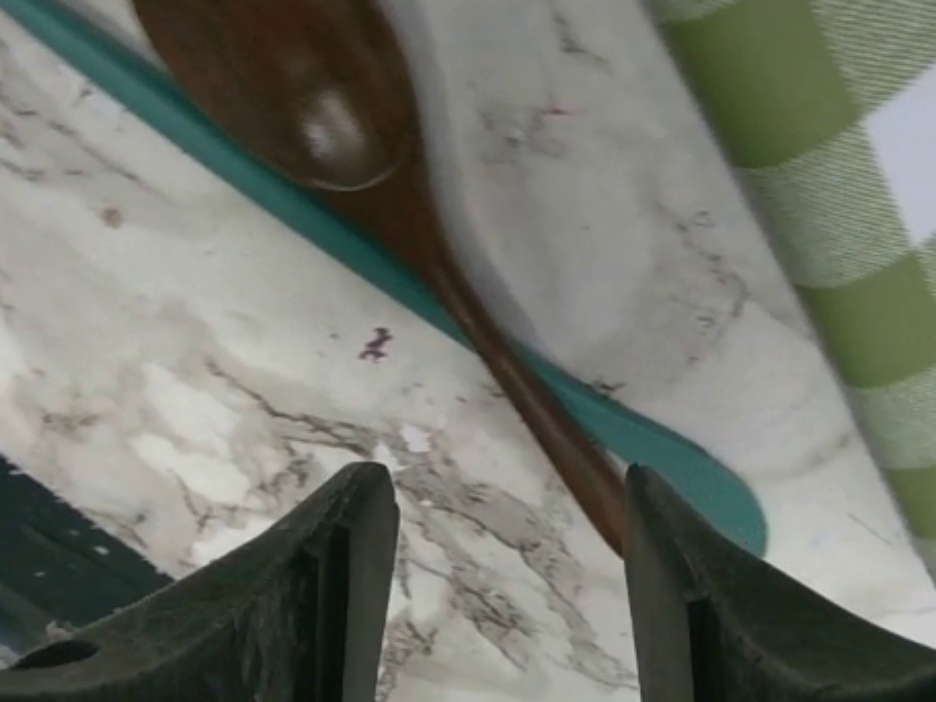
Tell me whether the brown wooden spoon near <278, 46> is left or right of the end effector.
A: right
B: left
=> B
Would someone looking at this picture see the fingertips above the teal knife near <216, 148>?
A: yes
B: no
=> B
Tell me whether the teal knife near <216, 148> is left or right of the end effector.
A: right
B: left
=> B
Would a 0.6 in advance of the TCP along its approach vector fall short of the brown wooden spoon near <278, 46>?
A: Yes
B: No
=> A
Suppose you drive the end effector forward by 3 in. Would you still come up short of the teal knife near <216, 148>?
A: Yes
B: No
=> B
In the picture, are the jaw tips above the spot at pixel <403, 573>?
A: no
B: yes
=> B
